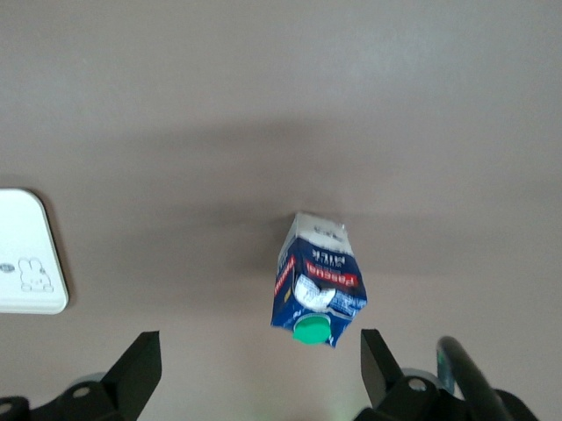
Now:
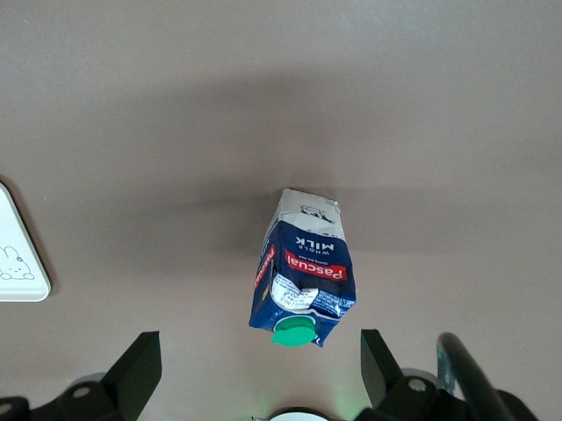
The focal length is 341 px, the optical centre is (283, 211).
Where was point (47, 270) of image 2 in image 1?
[68, 283]
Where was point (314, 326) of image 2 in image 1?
[330, 326]
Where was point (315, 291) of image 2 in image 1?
[333, 291]
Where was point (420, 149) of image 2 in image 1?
[418, 181]
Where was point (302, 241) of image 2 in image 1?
[317, 254]
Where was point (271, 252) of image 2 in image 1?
[291, 261]
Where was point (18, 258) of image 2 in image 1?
[40, 270]
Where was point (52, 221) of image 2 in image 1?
[79, 235]
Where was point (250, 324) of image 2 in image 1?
[272, 324]
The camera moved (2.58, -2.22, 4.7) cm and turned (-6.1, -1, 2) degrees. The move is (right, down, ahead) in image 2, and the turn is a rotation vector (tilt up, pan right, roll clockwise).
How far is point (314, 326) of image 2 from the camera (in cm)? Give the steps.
In image 1: (330, 326)
Lens distortion: small
Corrected for the turn = (330, 326) rotated by (6.1, 1, -2) degrees = (338, 285)
Disparity in y = 285 − 326 = -41 px
Pixels from centre = 285 − 211 = 74 px
Depth = (focal length × move down − pixels from centre × move ahead) ÷ disparity = (341 × (-2.22) − 74 × 4.7) ÷ (-41) = (-757.02 − 347.8) ÷ (-41) = -1104.82 ÷ (-41) = 26.9 cm
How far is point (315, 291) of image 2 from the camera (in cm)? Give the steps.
In image 1: (333, 291)
Lens distortion: small
Corrected for the turn = (333, 291) rotated by (6.1, 1, -2) degrees = (340, 252)
Disparity in y = 252 − 291 = -39 px
Pixels from centre = 252 − 211 = 41 px
Depth = (focal length × move down − pixels from centre × move ahead) ÷ disparity = (341 × (-2.22) − 41 × 4.7) ÷ (-39) = (-757.02 − 192.7) ÷ (-39) = -949.72 ÷ (-39) = 24.4 cm
